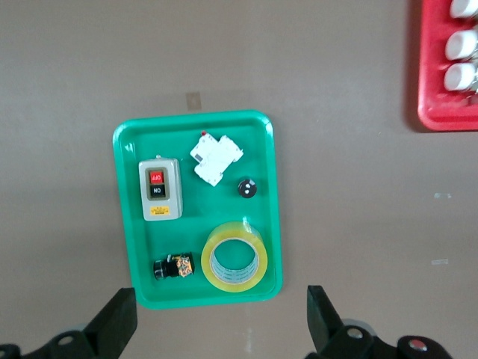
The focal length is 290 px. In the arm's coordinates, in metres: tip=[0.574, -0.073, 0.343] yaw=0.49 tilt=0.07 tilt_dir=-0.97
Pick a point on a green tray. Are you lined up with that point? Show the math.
Green tray: pixel (169, 136)
Where the gripper would land: (234, 188)
Gap right in the picture ~ -0.106 m
Gap up in the picture ~ 0.092 m
Picture right, in the arm's axes = (cos(yaw), sin(yaw)) = (cos(0.49), sin(0.49)) = (0.882, 0.471)
Picture up, in the arm's axes = (-sin(yaw), cos(yaw)) = (-0.471, 0.882)
Move = gap right * picture right + gap up * picture up = -0.106 * (0.882, 0.471) + 0.092 * (-0.471, 0.882) = (-0.137, 0.031) m
Target = tip + move = (0.574, -0.073) + (-0.137, 0.031) = (0.437, -0.042) m
Distance to move = sqrt((-0.137)**2 + 0.031**2) = 0.140 m
Lined up (within 0.02 m)? 0.140 >= 0.02, so no
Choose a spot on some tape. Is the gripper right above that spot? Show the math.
Tape: pixel (233, 280)
Where the gripper would land: (234, 188)
Gap right in the picture ~ -0.005 m
Gap up in the picture ~ -0.154 m
Picture right, in the arm's axes = (cos(yaw), sin(yaw)) = (cos(0.49), sin(0.49)) = (0.882, 0.471)
Picture up, in the arm's axes = (-sin(yaw), cos(yaw)) = (-0.471, 0.882)
Move = gap right * picture right + gap up * picture up = -0.005 * (0.882, 0.471) + (-0.154) * (-0.471, 0.882) = (0.068, -0.138) m
Target = tip + move = (0.574, -0.073) + (0.068, -0.138) = (0.642, -0.211) m
Distance to move = sqrt(0.068**2 + (-0.138)**2) = 0.154 m
Lined up (within 0.02 m)? 0.154 >= 0.02, so no
